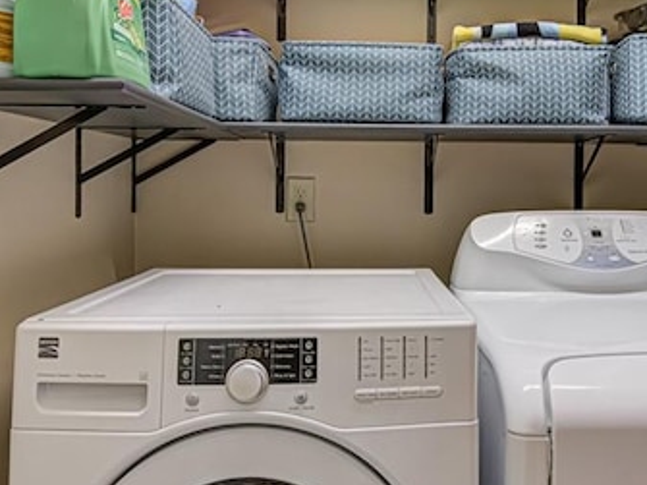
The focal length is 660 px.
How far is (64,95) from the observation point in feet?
3.53

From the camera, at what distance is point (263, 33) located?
192cm

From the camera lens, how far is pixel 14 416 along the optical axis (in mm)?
1056

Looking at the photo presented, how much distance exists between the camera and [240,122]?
1577 mm

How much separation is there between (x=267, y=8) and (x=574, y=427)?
4.74ft

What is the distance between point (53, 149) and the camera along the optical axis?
1.51 m

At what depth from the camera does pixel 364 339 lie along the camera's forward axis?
3.41 ft

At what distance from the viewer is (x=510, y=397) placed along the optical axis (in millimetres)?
1008

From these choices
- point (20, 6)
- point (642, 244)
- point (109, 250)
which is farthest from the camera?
point (109, 250)

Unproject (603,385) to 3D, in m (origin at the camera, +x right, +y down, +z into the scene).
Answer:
(0.43, 0.22, 0.99)

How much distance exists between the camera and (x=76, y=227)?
164 centimetres

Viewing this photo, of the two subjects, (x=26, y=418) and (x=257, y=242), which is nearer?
(x=26, y=418)

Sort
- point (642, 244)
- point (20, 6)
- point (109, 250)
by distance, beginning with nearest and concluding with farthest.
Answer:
point (20, 6) < point (642, 244) < point (109, 250)

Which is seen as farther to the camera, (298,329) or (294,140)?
(294,140)

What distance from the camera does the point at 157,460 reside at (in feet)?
3.41

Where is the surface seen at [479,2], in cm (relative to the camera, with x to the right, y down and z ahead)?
(46, -70, 187)

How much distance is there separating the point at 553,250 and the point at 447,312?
0.54 m

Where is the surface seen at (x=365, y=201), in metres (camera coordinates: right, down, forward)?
(0.13, -0.12, 1.94)

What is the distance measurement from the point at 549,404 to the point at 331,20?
1318 mm

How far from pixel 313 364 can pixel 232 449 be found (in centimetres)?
17

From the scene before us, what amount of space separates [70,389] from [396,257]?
3.54ft

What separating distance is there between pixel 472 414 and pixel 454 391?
0.05 meters
